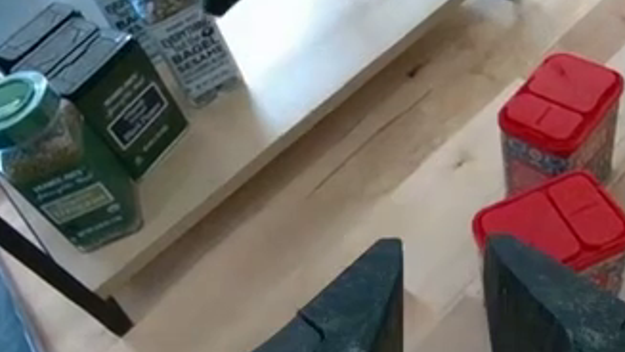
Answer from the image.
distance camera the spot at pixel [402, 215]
15.8 inches
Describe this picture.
Dark gripper fingers reach over a light wooden surface near two red-lidded containers, with several seasoning containers standing on a pale shelf at the upper left.
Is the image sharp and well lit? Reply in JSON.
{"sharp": false, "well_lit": true}
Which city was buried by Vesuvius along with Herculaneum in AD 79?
Pompeii
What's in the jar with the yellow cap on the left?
The cap of the jar on the left is green, not yellow, and the jar seems to hold a dried herb or seasoning.
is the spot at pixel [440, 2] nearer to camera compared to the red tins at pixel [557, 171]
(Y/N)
N
